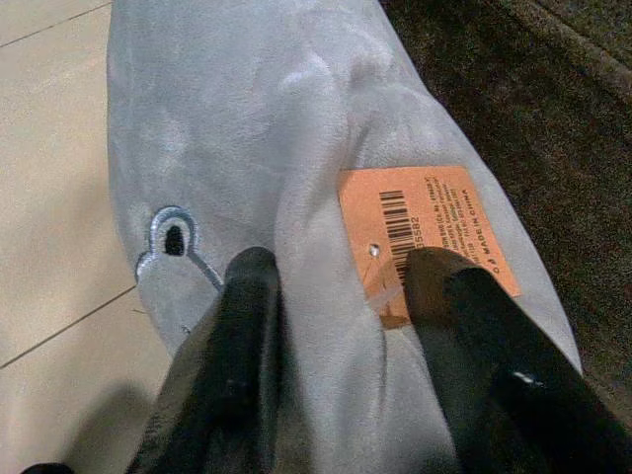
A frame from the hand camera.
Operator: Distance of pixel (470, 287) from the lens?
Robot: 3.0 in
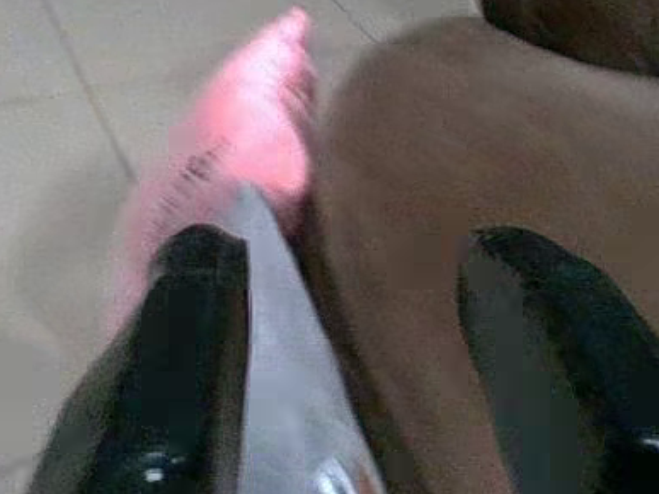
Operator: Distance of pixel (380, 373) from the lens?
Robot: 15.8 in
